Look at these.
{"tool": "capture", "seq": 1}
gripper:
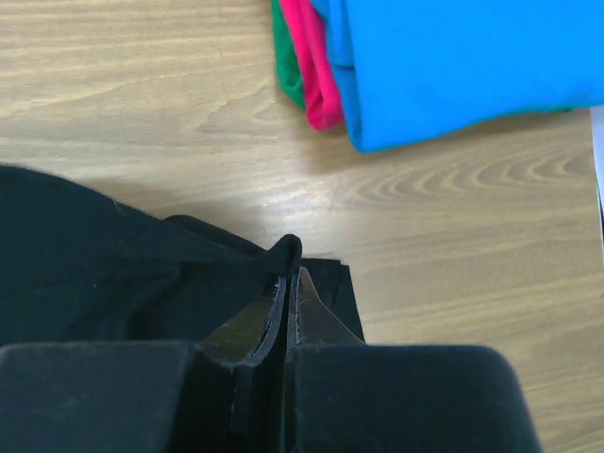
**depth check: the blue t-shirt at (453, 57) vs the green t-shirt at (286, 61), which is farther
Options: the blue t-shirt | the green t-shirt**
the green t-shirt

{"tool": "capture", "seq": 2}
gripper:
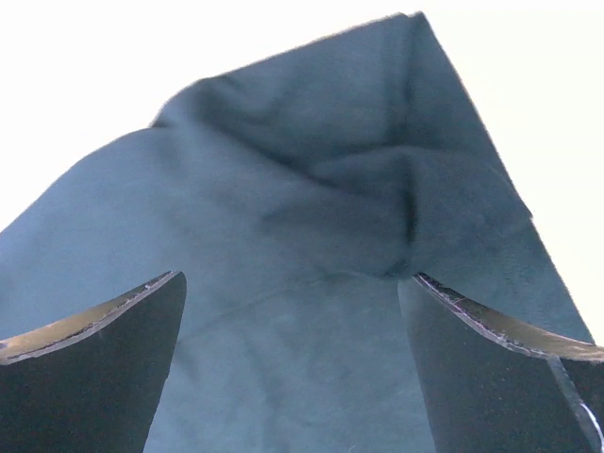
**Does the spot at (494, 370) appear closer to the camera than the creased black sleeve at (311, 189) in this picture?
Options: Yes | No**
Yes

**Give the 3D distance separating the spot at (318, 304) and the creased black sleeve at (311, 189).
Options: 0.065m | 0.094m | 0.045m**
0.065m

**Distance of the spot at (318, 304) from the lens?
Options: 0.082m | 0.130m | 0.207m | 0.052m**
0.207m

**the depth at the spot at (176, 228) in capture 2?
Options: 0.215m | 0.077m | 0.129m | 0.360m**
0.215m

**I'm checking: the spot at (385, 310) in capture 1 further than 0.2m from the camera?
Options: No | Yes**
Yes

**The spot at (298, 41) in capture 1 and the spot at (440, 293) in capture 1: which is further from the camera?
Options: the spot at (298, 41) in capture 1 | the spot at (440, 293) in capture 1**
the spot at (440, 293) in capture 1

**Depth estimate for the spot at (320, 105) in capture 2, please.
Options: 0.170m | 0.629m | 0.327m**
0.170m

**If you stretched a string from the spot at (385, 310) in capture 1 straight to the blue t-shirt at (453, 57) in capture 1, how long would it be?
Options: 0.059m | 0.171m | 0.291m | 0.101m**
0.171m

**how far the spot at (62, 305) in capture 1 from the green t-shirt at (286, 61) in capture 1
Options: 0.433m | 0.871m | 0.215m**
0.215m

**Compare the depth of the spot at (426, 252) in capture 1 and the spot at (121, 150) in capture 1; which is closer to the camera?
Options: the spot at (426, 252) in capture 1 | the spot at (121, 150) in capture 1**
the spot at (121, 150) in capture 1

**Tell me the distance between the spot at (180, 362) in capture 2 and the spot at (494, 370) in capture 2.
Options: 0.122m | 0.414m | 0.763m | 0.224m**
0.224m

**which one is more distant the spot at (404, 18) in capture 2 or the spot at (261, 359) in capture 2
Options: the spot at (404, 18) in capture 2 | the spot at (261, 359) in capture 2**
the spot at (261, 359) in capture 2

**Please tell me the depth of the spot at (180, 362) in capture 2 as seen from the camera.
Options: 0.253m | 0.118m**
0.253m

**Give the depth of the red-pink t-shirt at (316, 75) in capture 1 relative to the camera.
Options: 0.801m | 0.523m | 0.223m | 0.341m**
0.223m

